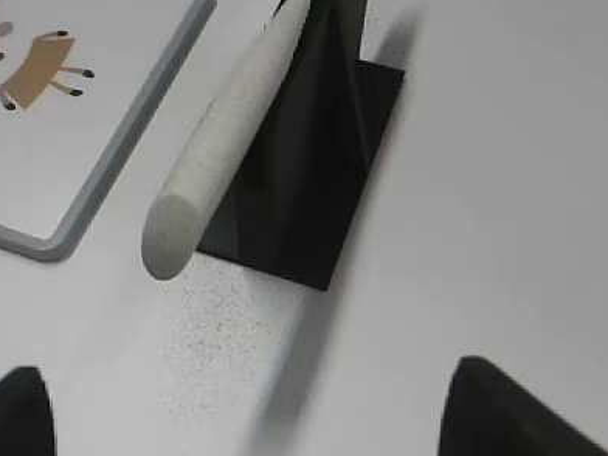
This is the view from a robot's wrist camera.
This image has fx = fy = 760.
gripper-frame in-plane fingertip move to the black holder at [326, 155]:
Right: 5 cm, then down: 4 cm.
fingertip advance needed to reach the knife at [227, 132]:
15 cm.
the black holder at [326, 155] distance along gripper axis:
30 cm.
